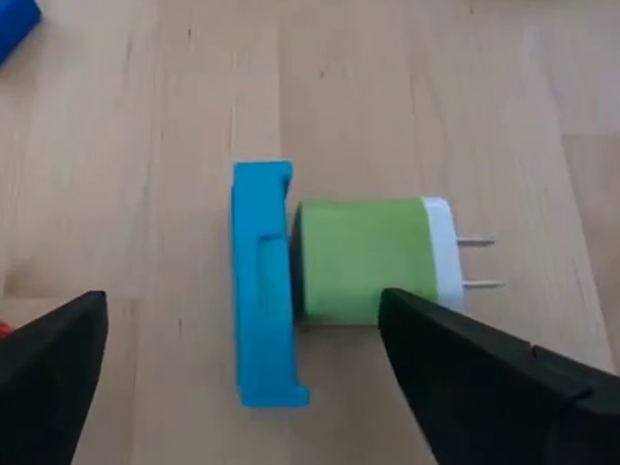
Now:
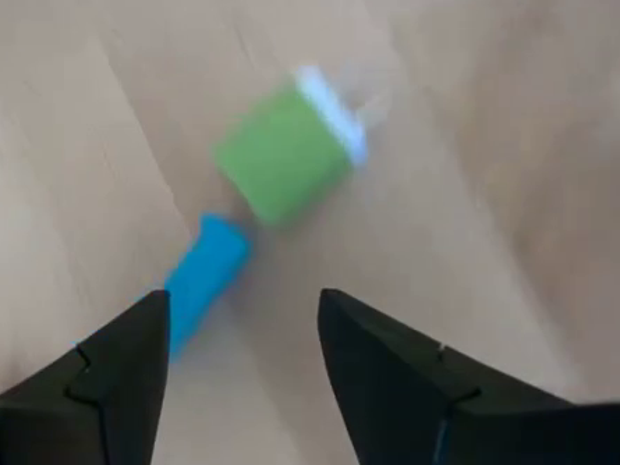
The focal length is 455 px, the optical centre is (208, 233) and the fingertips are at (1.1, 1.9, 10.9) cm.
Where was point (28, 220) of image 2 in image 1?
[121, 143]
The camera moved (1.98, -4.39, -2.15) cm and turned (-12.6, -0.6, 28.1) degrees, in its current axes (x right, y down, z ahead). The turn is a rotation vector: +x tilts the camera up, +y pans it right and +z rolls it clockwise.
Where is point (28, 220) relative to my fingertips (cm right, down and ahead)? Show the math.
In image 1: (121, 143)
Lens distortion: small
Without the rotation = (121, 143) rotated by (12.6, 0.6, -28.1) degrees = (62, 92)
Parallax in y = 92 − 220 = -128 px
Pixels from centre = 92 − 233 = -141 px
Depth = (focal length × move down − pixels from centre × move ahead) ÷ parallax = (455 × (-4.39) − (-141) × (-2.15)) ÷ (-128) = (-1997.45 − 303.15) ÷ (-128) = -2300.6 ÷ (-128) = 18.0 cm
Right of the camera = (x − centre x) × depth ÷ focal length = (28 − 208) × 18.0 ÷ 455 = -7.1 cm
Down from the camera = (y − centre y) × depth ÷ focal length = (220 − 233) × 18.0 ÷ 455 = -0.5 cm
Offset = (right, down, depth) − fingertips = (-7.1, -0.5, 18.0) − (1.1, 1.9, 10.9) = (-8.2, -2.4, 7.1) cm
If I closed now, would that point be between the fingertips? no
